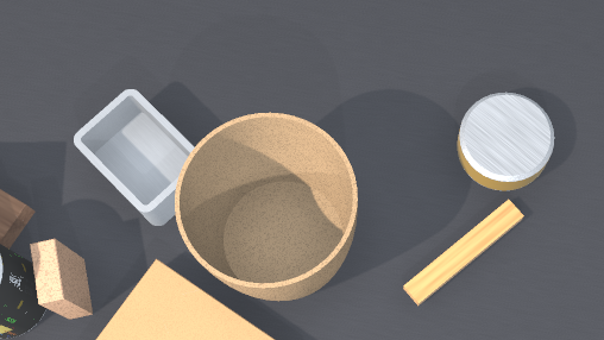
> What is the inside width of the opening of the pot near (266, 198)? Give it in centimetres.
13.4
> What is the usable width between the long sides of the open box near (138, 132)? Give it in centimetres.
6.0
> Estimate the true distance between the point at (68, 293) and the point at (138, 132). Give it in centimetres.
17.5
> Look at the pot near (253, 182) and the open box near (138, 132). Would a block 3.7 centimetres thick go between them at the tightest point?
no
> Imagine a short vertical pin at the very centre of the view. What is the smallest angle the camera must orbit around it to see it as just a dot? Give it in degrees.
19
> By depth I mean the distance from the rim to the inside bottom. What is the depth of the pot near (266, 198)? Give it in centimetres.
12.3
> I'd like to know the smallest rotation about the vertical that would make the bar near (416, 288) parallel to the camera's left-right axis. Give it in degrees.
39
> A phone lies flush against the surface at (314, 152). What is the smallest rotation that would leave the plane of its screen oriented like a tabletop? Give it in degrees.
85
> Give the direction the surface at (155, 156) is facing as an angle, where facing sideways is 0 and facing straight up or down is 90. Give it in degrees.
90
